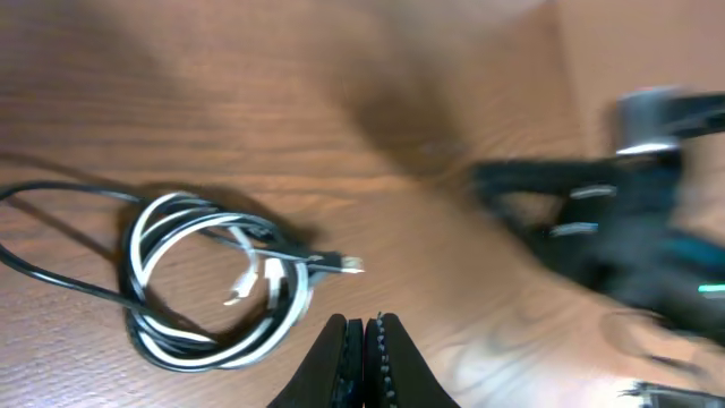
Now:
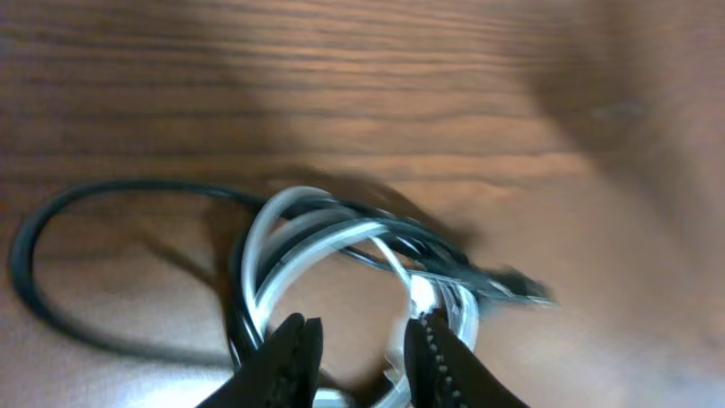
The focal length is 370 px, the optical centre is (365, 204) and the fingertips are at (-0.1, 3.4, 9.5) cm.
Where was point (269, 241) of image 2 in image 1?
[152, 227]
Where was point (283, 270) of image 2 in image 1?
[163, 246]
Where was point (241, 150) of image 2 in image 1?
[136, 167]
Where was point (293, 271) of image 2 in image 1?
[170, 247]
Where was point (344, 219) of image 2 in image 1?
[209, 214]
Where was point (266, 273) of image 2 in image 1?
[150, 248]
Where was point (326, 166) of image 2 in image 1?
[201, 180]
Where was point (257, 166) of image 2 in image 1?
[147, 178]
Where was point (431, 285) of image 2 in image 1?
[276, 262]
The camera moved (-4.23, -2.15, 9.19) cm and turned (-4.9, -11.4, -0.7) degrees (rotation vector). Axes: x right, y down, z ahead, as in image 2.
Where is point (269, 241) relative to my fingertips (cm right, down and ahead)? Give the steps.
Match in image 1: (152, 227)
Lens distortion: small
Without the rotation = (152, 227) rotated by (4.9, 11.4, 0.7) degrees = (241, 193)
Parallax in y = 193 - 241 = -48 px
Pixels from centre = 193 - 204 = -11 px
Depth = (focal length * move down - pixels from centre * move ahead) / parallax = (370 * (-2.15) - (-11) * 9.19) / (-48) = (-795.5 - (-101.09)) / (-48) = -694.41 / (-48) = 14.5 cm
Right of the camera = (x - centre x) * depth / focal length = (269 - 365) * 14.5 / 370 = -3.8 cm
Down from the camera = (y - centre y) * depth / focal length = (241 - 204) * 14.5 / 370 = 1.4 cm
Offset = (right, down, depth) - fingertips = (-3.8, 1.4, 14.5) - (-0.1, 3.4, 9.5) = (-3.7, -2.0, 5.0) cm
Is that point where the fingertips would close? no
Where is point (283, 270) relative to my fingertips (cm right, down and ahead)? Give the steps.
Match in image 1: (163, 246)
Lens distortion: small
Without the rotation = (163, 246) rotated by (4.9, 11.4, 0.7) degrees = (251, 210)
Parallax in y = 210 - 270 = -60 px
Pixels from centre = 210 - 204 = 6 px
Depth = (focal length * move down - pixels from centre * move ahead) / parallax = (370 * (-2.15) - 6 * 9.19) / (-60) = (-795.5 - 55.14) / (-60) = -850.64 / (-60) = 14.2 cm
Right of the camera = (x - centre x) * depth / focal length = (283 - 365) * 14.2 / 370 = -3.1 cm
Down from the camera = (y - centre y) * depth / focal length = (270 - 204) * 14.2 / 370 = 2.5 cm
Offset = (right, down, depth) - fingertips = (-3.1, 2.5, 14.2) - (-0.1, 3.4, 9.5) = (-3.0, -0.9, 4.7) cm
Is that point where the fingertips would close? no
